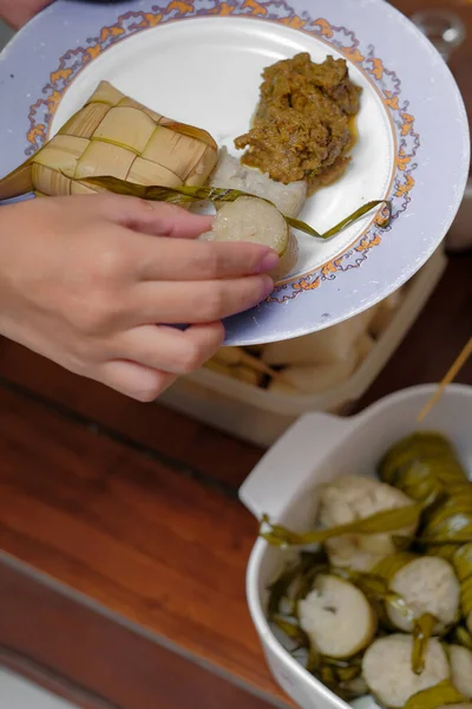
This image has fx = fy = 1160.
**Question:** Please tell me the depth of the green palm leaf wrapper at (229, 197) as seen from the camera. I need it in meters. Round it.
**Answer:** 0.56 m.

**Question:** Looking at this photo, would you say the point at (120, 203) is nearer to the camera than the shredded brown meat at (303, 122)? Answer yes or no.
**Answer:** yes

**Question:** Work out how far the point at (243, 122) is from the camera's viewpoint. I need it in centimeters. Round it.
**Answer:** I'd estimate 62 cm.

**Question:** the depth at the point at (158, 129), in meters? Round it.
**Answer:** About 0.59 m.

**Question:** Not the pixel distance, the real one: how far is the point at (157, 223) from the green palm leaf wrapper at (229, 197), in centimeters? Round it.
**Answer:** Best guess: 5 cm.

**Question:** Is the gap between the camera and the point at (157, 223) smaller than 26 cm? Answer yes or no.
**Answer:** no

